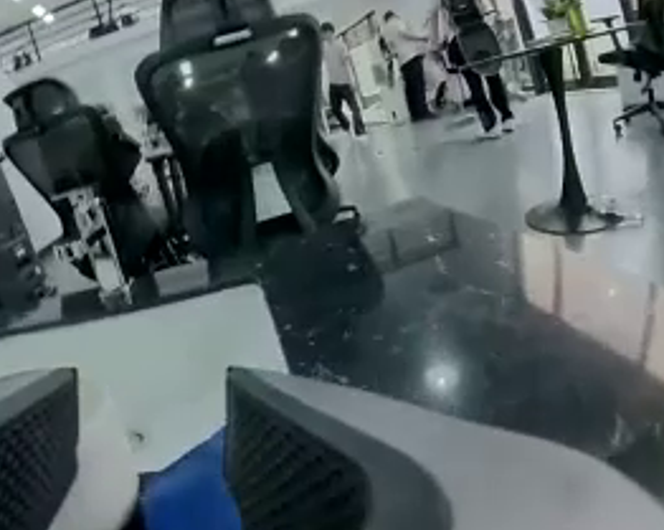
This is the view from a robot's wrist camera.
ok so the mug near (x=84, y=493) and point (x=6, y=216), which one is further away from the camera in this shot point (x=6, y=216)
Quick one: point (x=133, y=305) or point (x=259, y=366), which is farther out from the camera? point (x=133, y=305)
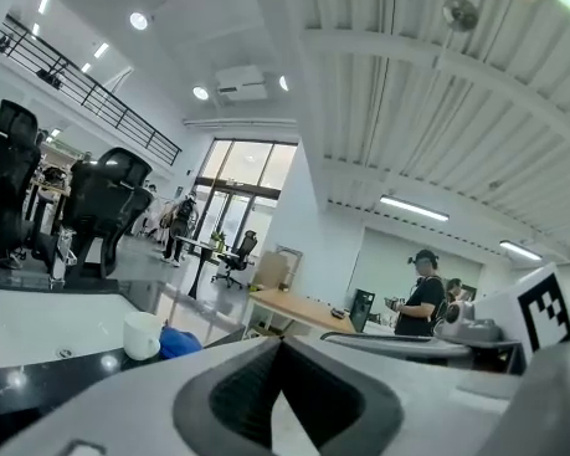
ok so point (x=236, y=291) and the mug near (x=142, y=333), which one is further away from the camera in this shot point (x=236, y=291)
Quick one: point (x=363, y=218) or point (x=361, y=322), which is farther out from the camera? point (x=363, y=218)
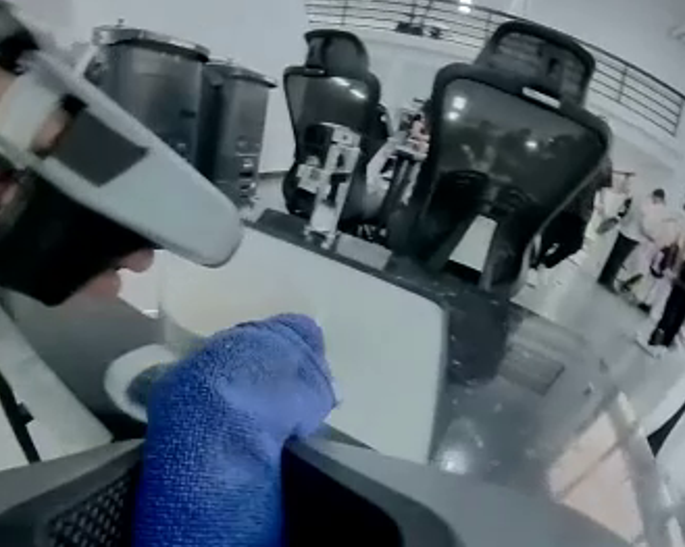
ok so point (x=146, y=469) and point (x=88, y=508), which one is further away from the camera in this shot point (x=146, y=469)
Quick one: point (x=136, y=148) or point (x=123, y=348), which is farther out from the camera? point (x=123, y=348)
